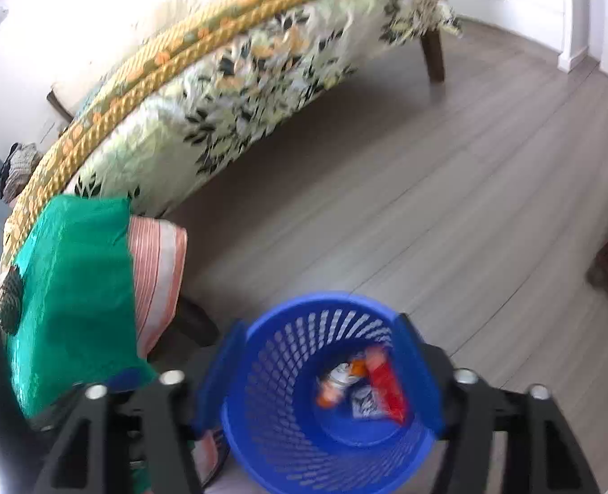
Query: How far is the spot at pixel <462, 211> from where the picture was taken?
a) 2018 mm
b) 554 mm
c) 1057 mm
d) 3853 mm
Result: b
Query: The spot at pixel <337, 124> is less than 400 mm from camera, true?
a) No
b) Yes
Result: a
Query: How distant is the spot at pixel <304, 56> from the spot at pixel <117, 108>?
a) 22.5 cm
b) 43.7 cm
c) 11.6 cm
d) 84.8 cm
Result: b
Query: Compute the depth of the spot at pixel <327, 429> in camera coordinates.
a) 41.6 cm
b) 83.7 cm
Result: a
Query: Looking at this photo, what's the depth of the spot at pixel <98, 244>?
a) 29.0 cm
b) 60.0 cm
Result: a
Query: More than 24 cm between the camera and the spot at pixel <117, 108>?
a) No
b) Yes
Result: b
